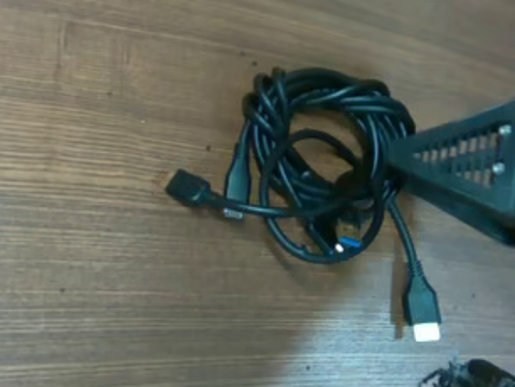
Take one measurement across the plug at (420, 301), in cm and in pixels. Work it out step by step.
Real span ≈ 5.0 cm
Opposite edges: (413, 263), (428, 341)
Span in the image = √((428 - 413)² + (341 - 263)²) = 79 px
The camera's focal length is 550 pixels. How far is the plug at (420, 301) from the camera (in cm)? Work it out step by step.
Distance = focal length × real span / span in the image = 550 × 5.0 / 79 = 34.8 cm
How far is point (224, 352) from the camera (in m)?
0.30
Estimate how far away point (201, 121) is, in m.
0.33
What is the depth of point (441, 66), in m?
0.43
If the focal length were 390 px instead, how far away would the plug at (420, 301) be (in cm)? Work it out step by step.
Distance = focal length × real span / span in the image = 390 × 5.0 / 79 = 24.7 cm
